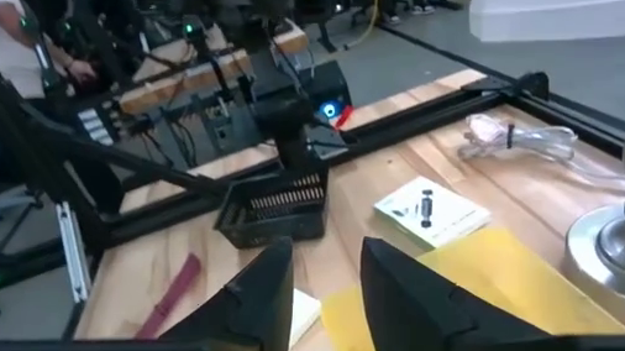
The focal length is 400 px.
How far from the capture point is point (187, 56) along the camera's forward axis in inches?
68.59

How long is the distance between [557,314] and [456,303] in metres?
0.330

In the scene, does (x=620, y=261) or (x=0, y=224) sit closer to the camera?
(x=620, y=261)

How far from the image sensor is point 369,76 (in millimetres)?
3328

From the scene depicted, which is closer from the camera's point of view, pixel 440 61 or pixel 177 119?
pixel 177 119

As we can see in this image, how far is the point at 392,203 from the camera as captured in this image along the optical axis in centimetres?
52.3

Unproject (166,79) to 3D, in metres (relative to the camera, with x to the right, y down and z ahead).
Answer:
(-0.579, -0.377, 1.574)

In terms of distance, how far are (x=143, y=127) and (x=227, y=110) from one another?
34.5 centimetres

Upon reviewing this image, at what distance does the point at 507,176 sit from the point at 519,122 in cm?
14.0

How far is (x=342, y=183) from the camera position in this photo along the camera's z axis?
24.43 inches

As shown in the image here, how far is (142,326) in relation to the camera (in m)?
0.473

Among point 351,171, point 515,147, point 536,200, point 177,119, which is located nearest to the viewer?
point 536,200

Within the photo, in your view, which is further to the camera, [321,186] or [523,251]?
[321,186]

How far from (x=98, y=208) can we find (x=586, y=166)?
711 mm

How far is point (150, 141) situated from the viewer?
5.242 feet

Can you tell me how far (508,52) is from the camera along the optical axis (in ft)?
9.718

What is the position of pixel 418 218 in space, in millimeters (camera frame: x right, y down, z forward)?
(126, 52, 486)

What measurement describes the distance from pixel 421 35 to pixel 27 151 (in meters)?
3.809

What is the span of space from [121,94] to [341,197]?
1324mm

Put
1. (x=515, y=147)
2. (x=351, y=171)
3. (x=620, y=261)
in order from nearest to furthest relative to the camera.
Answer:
(x=620, y=261) < (x=515, y=147) < (x=351, y=171)

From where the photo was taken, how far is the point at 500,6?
22.3 cm

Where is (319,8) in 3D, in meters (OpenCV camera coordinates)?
(0.006, -0.155, 0.379)

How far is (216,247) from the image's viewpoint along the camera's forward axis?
1.878 feet
